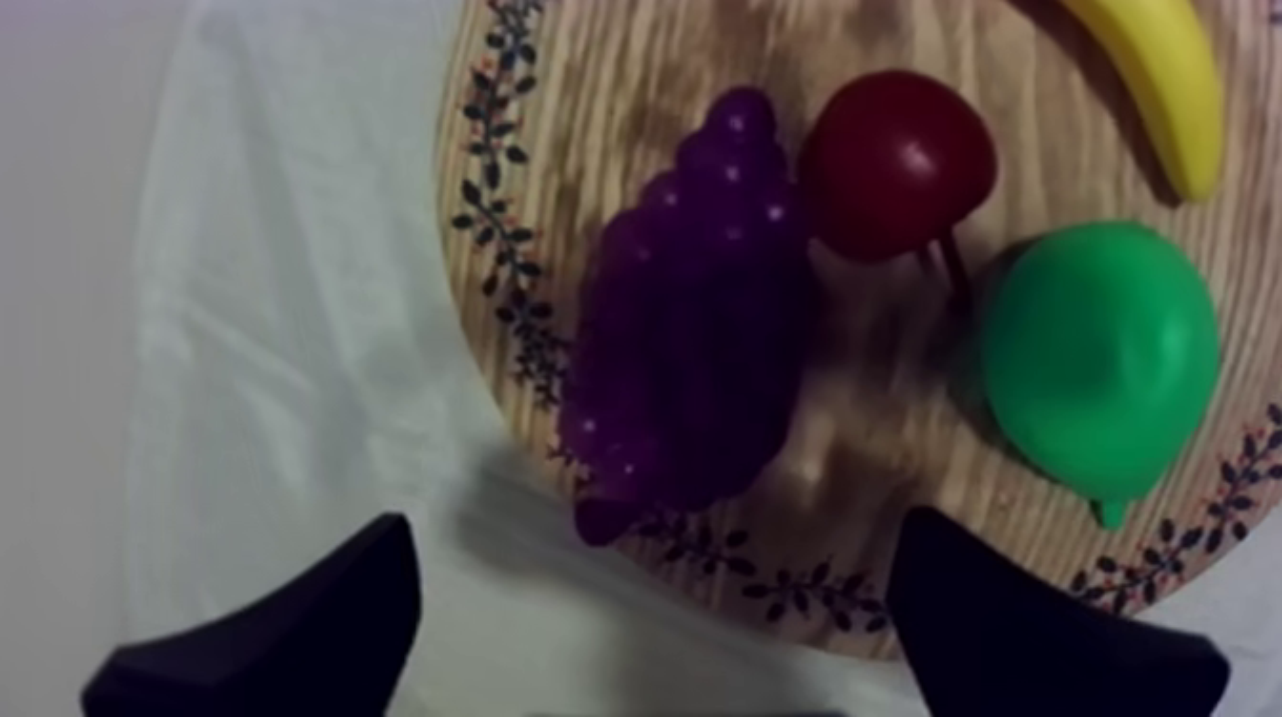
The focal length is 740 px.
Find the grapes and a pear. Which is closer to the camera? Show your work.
Grapes: pixel (689, 325), depth ≈ 19.7 cm
Pear: pixel (1097, 353), depth ≈ 15.3 cm
Depths: 15.3 < 19.7
Answer: pear
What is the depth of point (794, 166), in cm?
21.8
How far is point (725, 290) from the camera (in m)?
0.193
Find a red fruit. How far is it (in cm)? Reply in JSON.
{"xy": [897, 161], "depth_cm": 16.9}
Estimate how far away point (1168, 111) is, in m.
0.158
